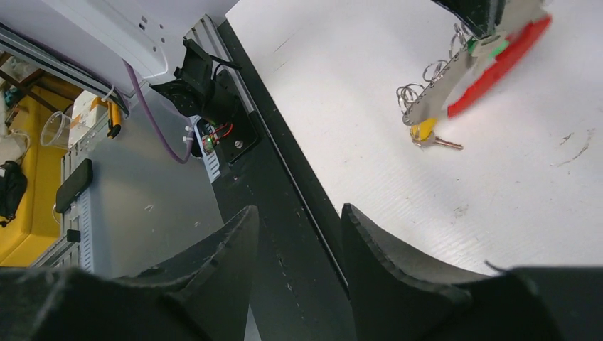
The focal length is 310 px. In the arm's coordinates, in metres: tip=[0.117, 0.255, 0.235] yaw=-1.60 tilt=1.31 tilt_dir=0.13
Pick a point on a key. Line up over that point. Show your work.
Key: at (434, 140)
Going straight down, the gripper lands at: (405, 257)
Gap right in the image ~ 0.049 m
Gap up in the image ~ 0.125 m
Image right, in the arm's axes = (cos(yaw), sin(yaw)) = (cos(-1.60), sin(-1.60)) = (-0.029, -1.000)
Image up, in the arm's axes = (-sin(yaw), cos(yaw)) = (1.000, -0.029)
Move = gap right * image right + gap up * image up = 0.049 * (-0.029, -1.000) + 0.125 * (1.000, -0.029) = (0.124, -0.053) m
New position = tip + move = (0.117, 0.255) + (0.124, -0.053) = (0.241, 0.202) m
Distance to move = sqrt(0.124**2 + (-0.053)**2) = 0.135 m
Lined up before the move (within 0.02 m)? 0.135 >= 0.02, so no
